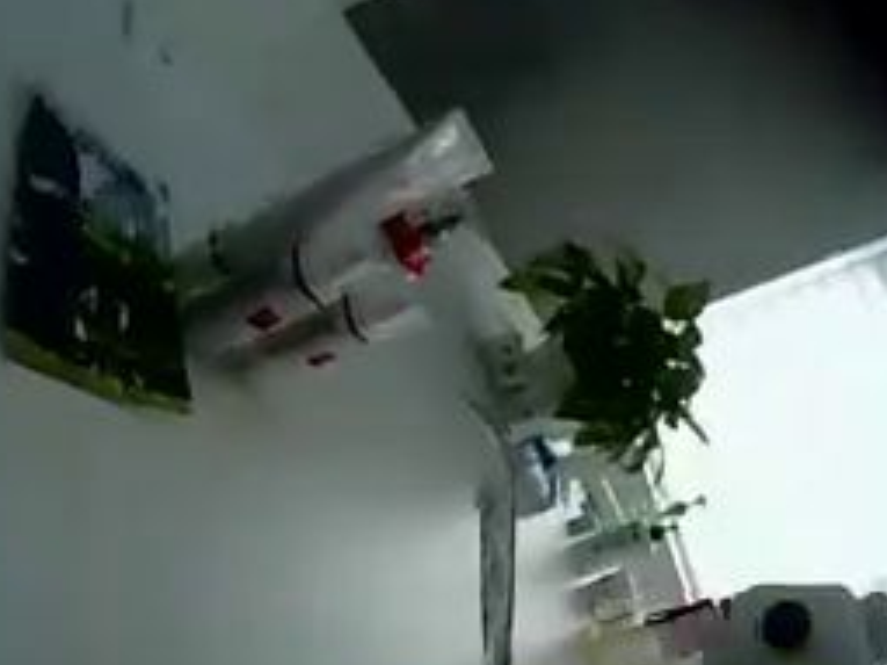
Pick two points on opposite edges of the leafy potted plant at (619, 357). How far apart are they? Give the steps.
Real size ~ 26.8 cm
Endpoints: (537, 353), (700, 361)
Apparent size = sqrt((700 - 537)**2 + (361 - 353)**2) = 163 px
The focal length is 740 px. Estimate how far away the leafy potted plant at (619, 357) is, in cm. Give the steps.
Distance from the camera = focal length * real size / apparent size = 740 * 26.8 / 163 = 121.7 cm
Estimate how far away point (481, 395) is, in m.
1.05
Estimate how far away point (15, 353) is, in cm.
24.7
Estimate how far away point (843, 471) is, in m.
2.31
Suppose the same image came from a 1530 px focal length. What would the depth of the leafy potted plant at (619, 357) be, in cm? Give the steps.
Distance from the camera = focal length * real size / apparent size = 1530 * 26.8 / 163 = 251.6 cm
